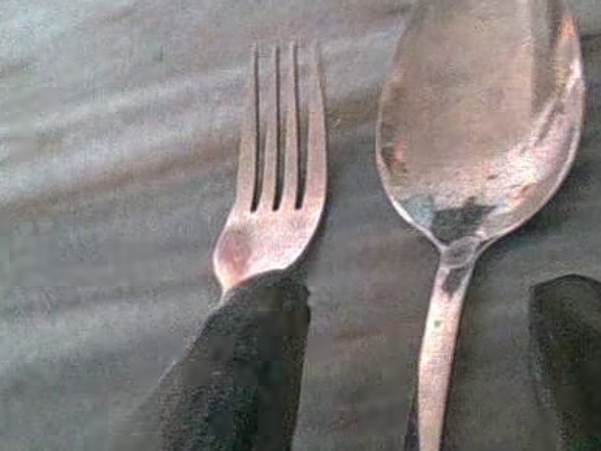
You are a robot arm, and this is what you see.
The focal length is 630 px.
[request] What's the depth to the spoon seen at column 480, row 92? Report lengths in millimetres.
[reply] 122 mm.
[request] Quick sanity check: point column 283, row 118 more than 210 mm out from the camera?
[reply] No.
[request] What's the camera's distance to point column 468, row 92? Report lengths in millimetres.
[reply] 123 mm.
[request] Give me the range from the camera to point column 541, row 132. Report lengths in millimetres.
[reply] 115 mm.
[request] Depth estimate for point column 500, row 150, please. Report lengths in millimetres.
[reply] 117 mm.
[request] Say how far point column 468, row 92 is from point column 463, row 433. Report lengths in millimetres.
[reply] 67 mm.
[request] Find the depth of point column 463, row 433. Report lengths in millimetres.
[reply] 90 mm.
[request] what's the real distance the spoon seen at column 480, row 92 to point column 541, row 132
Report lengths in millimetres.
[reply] 15 mm.
